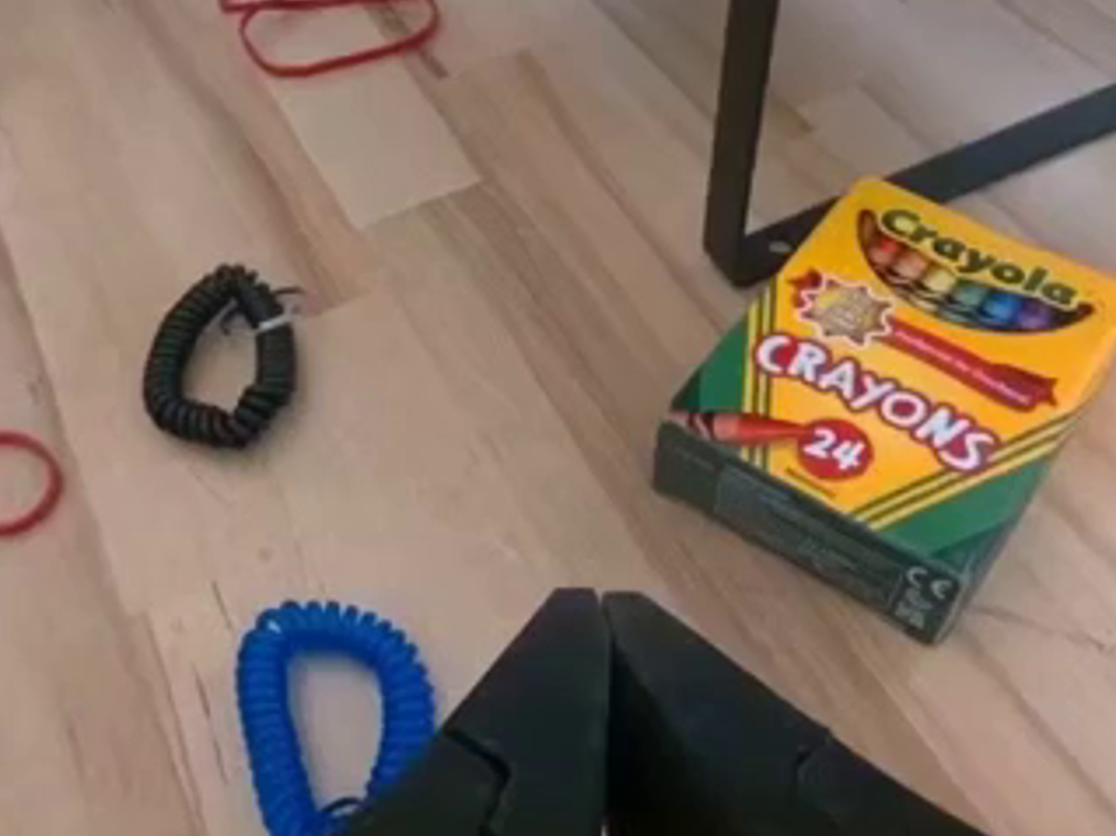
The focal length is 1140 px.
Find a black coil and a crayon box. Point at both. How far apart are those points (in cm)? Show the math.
Black coil: pixel (187, 418), depth ≈ 28.2 cm
Crayon box: pixel (879, 404), depth ≈ 24.4 cm
Gap in the image plane ≈ 16.0 cm
Depth gap = 28.2 - 24.4 = 3.8 cm
Distance = √(gap in the image plane² + depth gap²) = √(16.0² + 3.8²) = 16.4 cm
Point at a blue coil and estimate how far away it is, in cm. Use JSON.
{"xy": [302, 627], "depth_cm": 24.6}
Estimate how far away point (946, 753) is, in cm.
22.6
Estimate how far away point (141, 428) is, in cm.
28.9
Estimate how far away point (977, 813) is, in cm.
21.9
